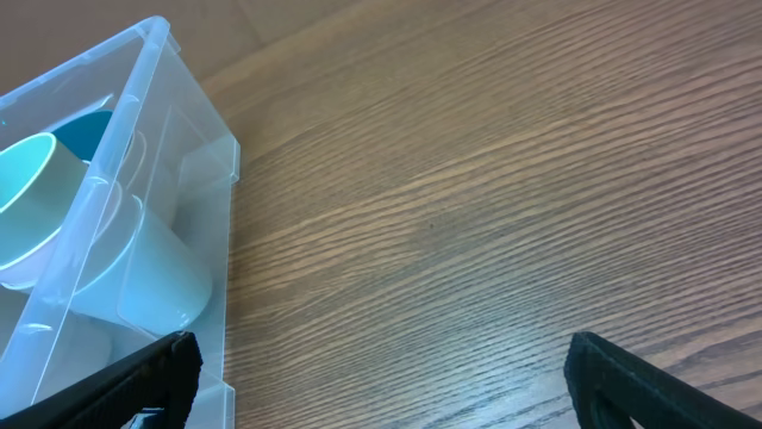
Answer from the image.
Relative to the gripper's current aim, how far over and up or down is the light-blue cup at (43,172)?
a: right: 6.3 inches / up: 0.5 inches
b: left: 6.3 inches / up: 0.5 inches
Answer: b
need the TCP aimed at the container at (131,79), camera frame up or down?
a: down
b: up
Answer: b
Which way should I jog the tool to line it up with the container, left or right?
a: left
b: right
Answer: a
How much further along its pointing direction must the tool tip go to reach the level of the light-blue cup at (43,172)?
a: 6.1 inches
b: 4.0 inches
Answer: b
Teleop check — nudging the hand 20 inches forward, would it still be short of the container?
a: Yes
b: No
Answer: b
